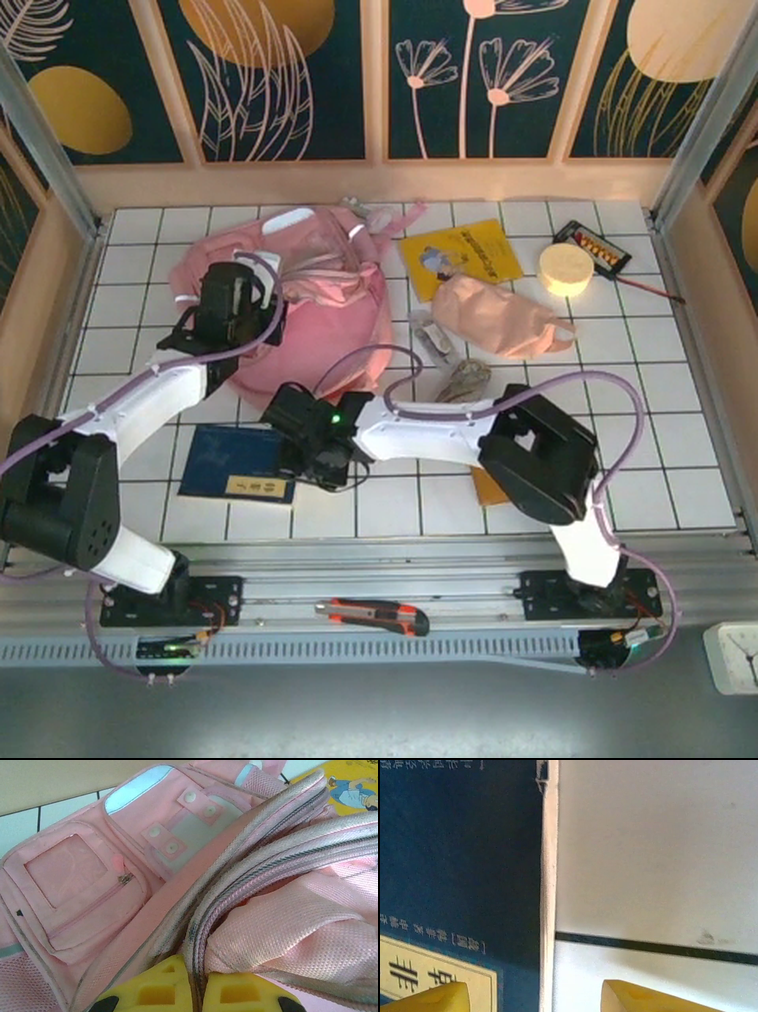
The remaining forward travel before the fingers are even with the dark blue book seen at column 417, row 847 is 44 millimeters.
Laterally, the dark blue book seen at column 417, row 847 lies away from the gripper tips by 44 millimeters left.
